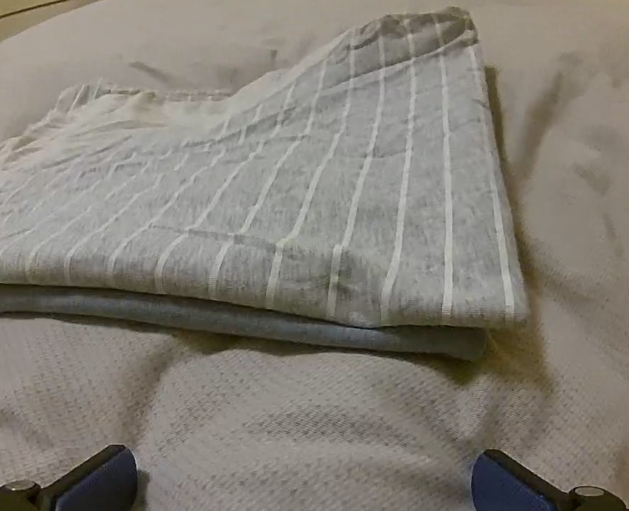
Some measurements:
range to the spot at column 585, row 221: 20 cm
the spot at column 417, row 119 or the spot at column 275, row 340 in front: the spot at column 275, row 340
distance from the spot at column 275, row 340 to the spot at column 560, row 116: 19 cm
